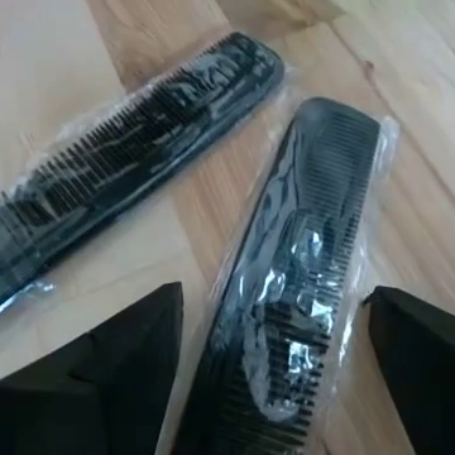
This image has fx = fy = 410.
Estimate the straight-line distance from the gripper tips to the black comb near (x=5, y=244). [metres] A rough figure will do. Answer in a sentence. Measured from the fingertips, the black comb near (x=5, y=244) is 0.07 m away.
